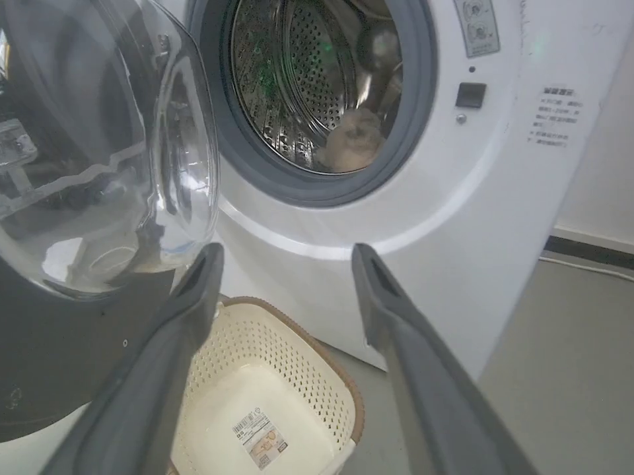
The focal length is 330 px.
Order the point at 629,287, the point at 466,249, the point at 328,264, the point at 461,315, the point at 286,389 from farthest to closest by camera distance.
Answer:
the point at 629,287
the point at 286,389
the point at 328,264
the point at 461,315
the point at 466,249

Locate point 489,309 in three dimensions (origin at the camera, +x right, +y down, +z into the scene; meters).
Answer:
(0.206, 0.087, 0.412)

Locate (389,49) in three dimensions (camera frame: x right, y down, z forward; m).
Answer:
(0.147, -0.382, 0.668)

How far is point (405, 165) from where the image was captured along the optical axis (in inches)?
15.19

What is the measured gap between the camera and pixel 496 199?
1.109ft

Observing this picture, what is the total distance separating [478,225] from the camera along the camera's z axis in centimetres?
36.2

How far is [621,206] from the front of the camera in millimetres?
762

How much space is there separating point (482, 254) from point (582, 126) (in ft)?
0.497

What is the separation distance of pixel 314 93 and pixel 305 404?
0.684 m

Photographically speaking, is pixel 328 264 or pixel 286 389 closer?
pixel 328 264

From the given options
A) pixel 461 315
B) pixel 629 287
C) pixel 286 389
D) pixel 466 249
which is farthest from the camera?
pixel 629 287

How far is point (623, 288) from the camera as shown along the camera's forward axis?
2.546 feet

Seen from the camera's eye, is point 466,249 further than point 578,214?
No

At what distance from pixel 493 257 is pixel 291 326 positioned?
29.8 centimetres

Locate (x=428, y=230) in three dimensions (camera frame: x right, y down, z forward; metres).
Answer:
(0.130, -0.008, 0.395)

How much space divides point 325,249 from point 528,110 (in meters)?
0.300

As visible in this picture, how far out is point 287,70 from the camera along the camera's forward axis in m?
0.787

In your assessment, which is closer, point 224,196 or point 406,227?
point 406,227

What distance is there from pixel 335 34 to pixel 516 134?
542 millimetres

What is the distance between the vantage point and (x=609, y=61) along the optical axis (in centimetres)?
24.7

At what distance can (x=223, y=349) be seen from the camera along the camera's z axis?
1.905 feet

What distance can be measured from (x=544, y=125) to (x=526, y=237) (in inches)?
4.41

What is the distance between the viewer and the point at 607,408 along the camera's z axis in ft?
1.838
